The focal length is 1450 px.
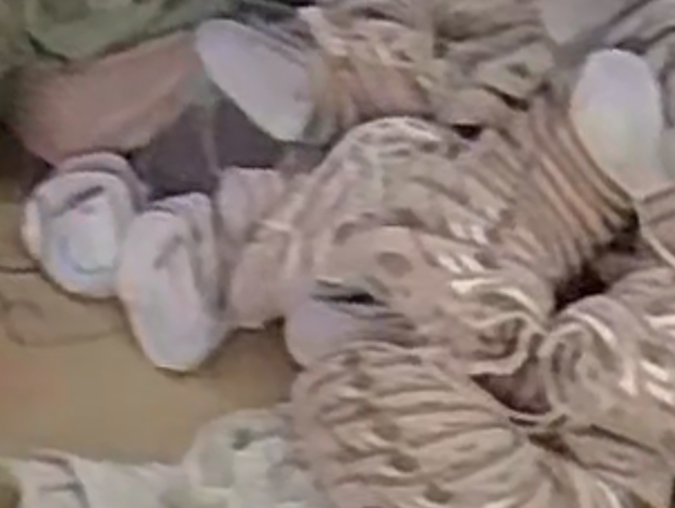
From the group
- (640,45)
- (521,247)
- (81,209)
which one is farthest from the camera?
(81,209)

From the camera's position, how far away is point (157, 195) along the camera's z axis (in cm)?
210.3

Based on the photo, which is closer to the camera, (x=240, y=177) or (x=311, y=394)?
(x=311, y=394)

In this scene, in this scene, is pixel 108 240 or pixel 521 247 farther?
pixel 108 240

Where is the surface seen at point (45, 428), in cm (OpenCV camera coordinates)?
(-38.8, 23.2, 192.3)

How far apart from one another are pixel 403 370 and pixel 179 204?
506 millimetres

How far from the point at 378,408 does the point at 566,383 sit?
215 mm

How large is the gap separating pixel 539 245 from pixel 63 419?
67.7 centimetres

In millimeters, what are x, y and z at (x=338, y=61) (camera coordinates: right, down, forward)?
(1, -269, 2040)

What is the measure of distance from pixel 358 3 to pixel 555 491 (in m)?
0.987

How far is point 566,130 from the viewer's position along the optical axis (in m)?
1.727

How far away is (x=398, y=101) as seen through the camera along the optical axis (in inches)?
81.74

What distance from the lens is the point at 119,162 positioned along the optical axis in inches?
86.99

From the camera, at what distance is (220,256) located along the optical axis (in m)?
1.995

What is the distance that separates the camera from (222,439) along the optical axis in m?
1.781

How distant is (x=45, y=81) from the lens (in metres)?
2.224

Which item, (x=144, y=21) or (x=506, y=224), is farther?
(x=144, y=21)

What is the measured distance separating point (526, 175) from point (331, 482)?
43.9cm

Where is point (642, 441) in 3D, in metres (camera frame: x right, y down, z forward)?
(0.345, 0.212, 1.642)

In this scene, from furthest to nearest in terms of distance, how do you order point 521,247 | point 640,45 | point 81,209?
point 81,209, point 640,45, point 521,247

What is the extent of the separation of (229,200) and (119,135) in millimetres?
380

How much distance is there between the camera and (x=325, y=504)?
1.658 m

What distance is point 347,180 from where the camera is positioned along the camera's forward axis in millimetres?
1854
